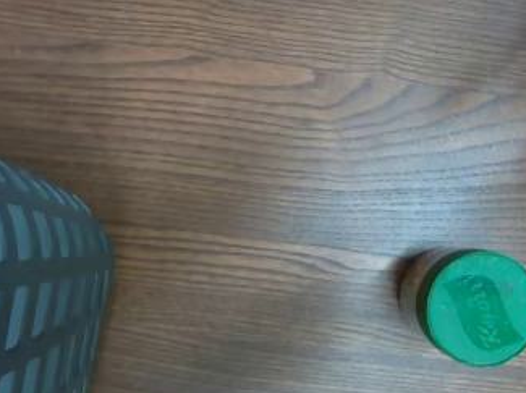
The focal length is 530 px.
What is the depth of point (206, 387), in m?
0.371
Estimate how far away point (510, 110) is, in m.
0.374
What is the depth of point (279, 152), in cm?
36.6
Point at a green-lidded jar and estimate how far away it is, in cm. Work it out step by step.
Location: (470, 298)
Edges: (470, 249), (470, 364)
Span in the image = 364 - 249 = 115 px
True span ~ 6.4 cm
Depth = focal length * true span / span in the image = 530 * 6.4 / 115 = 29.5 cm
